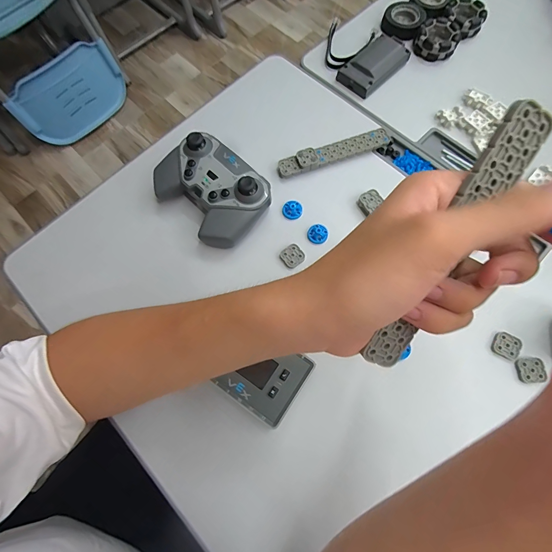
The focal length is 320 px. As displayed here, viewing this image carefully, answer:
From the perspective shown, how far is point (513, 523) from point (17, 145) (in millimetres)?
1604

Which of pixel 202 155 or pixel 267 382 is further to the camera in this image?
pixel 202 155

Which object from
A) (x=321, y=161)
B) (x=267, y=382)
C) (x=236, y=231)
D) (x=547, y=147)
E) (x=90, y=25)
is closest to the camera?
(x=267, y=382)

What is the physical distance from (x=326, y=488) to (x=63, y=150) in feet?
4.654

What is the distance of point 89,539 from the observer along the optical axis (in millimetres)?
312

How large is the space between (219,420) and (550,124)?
1.128ft

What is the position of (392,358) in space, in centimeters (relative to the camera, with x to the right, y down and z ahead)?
(6.9, 4.9, 19.2)

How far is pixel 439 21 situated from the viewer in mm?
475

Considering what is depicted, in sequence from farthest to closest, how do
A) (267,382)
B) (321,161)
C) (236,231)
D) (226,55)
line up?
1. (226,55)
2. (321,161)
3. (236,231)
4. (267,382)

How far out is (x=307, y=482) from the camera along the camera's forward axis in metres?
0.321

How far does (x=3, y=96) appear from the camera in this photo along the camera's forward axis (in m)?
1.123

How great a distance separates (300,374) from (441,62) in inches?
19.64

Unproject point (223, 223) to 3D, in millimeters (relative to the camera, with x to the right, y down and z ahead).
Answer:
(-60, -60, 369)

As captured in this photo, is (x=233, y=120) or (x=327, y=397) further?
(x=233, y=120)

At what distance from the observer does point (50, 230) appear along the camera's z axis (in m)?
0.408

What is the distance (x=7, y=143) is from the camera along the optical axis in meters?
1.207

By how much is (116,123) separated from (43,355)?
1.282 m

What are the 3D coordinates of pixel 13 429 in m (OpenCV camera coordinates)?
(-0.182, 0.107, 0.224)

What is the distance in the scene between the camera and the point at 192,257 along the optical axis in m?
0.402

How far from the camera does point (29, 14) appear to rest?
985 mm

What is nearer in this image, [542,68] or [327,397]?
[327,397]

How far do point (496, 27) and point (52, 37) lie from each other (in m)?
1.560

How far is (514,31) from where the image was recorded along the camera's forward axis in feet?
1.599
